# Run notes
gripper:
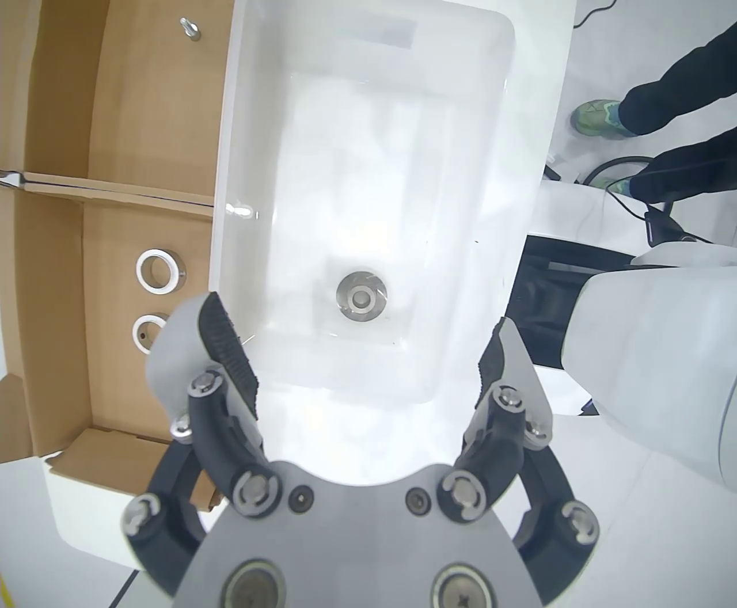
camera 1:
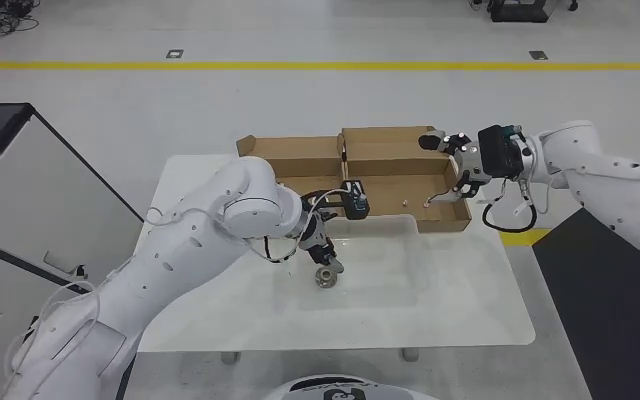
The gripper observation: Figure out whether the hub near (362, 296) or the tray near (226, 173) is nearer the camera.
the tray
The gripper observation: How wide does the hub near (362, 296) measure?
2 in
